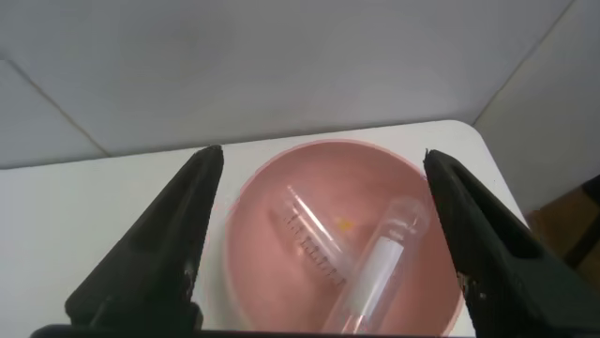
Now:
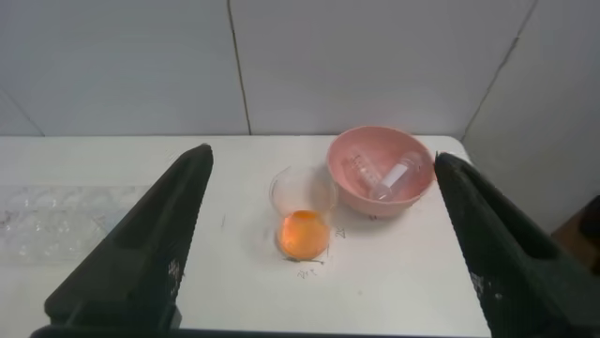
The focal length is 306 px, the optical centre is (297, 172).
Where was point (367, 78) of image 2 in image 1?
[305, 34]
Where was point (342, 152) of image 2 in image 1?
[268, 198]
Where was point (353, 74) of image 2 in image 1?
[272, 28]
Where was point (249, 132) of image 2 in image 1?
[104, 153]
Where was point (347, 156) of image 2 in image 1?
[277, 207]
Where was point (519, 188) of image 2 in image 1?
[537, 167]
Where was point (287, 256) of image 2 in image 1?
out of view
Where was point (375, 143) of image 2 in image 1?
[332, 170]
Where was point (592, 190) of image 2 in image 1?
out of view
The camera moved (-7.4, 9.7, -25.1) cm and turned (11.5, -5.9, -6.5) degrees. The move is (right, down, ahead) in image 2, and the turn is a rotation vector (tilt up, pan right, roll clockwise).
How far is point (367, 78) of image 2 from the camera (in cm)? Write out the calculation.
Match in image 1: (305, 34)
Lens distortion: small
With the camera's turn undone = (305, 34) rotated by (-11.5, 5.9, 6.5) degrees = (347, 105)
Parallax in y = 105 - 78 = 27 px
Pixels from centre = 105 - 172 = -67 px
Depth = (focal length * move down - pixels from centre * move ahead) / parallax = (306 * 9.7 - (-67) * (-25.1)) / 27 = (2968.2 - 1681.7) / 27 = 1286.5 / 27 = 47.6 cm
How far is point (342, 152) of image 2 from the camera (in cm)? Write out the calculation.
Match in image 1: (268, 198)
Lens distortion: small
With the camera's turn undone = (268, 198) rotated by (-11.5, 5.9, 6.5) degrees = (293, 260)
Parallax in y = 260 - 152 = 108 px
Pixels from centre = 260 - 172 = 88 px
Depth = (focal length * move down - pixels from centre * move ahead) / parallax = (306 * 9.7 - 88 * (-25.1)) / 108 = (2968.2 - (-2208.8)) / 108 = 5177 / 108 = 47.9 cm
